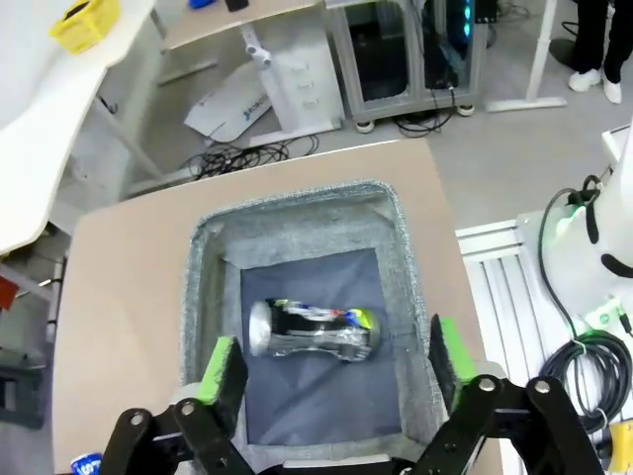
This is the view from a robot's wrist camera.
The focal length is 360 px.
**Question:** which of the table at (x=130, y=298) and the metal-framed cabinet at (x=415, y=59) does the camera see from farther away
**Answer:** The metal-framed cabinet is more distant.

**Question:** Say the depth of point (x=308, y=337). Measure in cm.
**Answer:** It's about 32.0 centimetres away.

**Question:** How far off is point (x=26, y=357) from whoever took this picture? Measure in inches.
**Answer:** It's about 53.8 inches away.

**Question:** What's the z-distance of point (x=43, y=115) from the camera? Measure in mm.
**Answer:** The camera is 826 millimetres from point (x=43, y=115).

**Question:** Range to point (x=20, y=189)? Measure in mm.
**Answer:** Approximately 673 millimetres.

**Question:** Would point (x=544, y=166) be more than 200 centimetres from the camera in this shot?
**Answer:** nope

